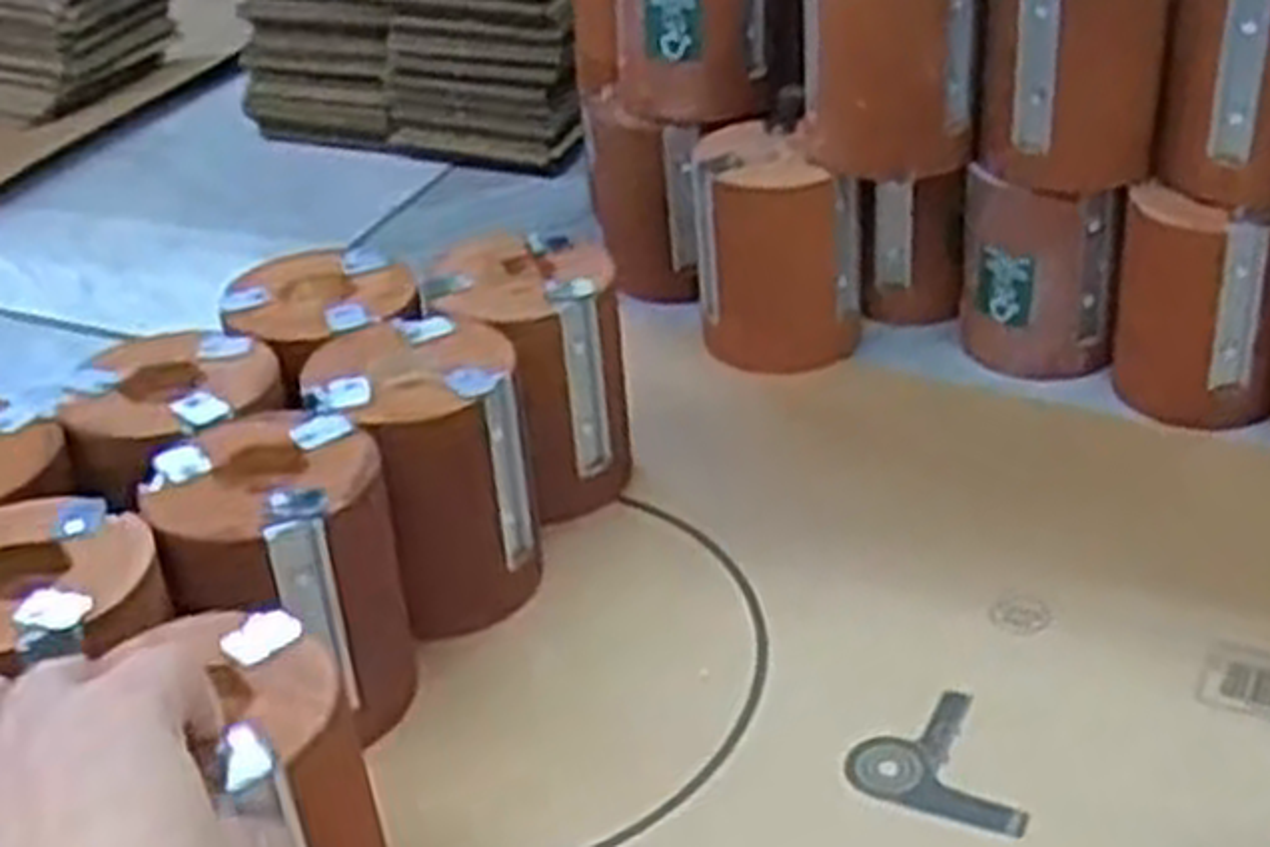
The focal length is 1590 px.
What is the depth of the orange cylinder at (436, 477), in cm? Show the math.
Edge pixels: (379, 323), (516, 612)
Physical size: about 12.2 cm
Size in pixels = sqrt((516 - 379)^2 + (612 - 323)^2) = 320 px
Depth = focal length * physical size / size in pixels = 1590 * 12.2 / 320 = 60.6 cm
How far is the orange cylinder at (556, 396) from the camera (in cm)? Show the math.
Edge pixels: (471, 240), (613, 502)
Physical size: about 12.5 cm
Size in pixels = sqrt((613 - 471)^2 + (502 - 240)^2) = 298 px
Depth = focal length * physical size / size in pixels = 1590 * 12.5 / 298 = 66.7 cm
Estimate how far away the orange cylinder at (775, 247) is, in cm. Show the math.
Edge pixels: (763, 120), (777, 374)
Physical size: about 12.4 cm
Size in pixels = sqrt((777 - 763)^2 + (374 - 120)^2) = 254 px
Depth = focal length * physical size / size in pixels = 1590 * 12.4 / 254 = 77.6 cm
